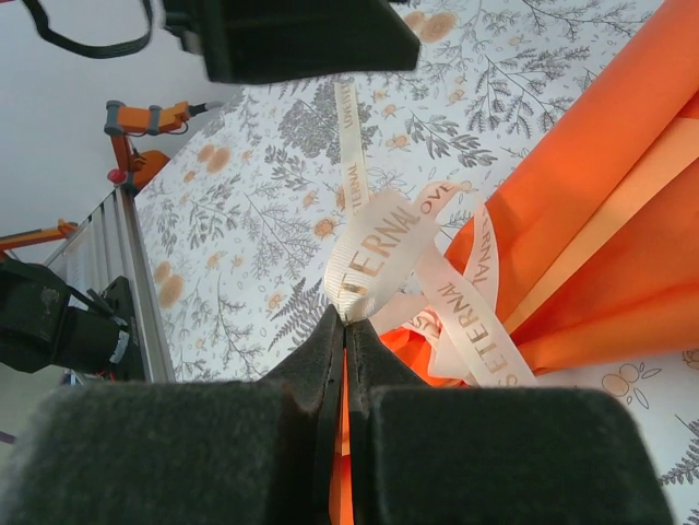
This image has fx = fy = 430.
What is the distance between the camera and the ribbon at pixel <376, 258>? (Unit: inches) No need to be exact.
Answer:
5
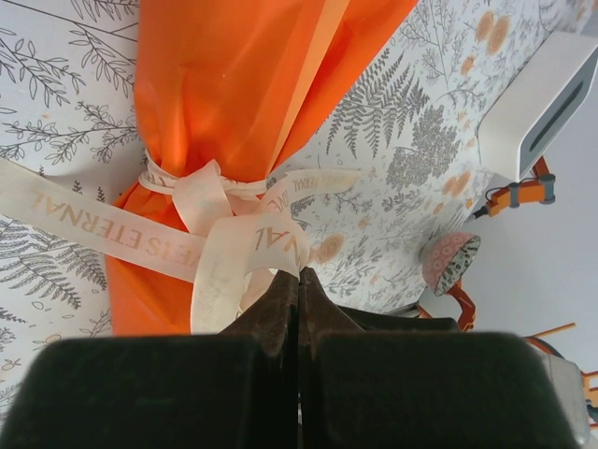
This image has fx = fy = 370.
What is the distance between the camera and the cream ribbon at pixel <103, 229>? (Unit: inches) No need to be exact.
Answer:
7
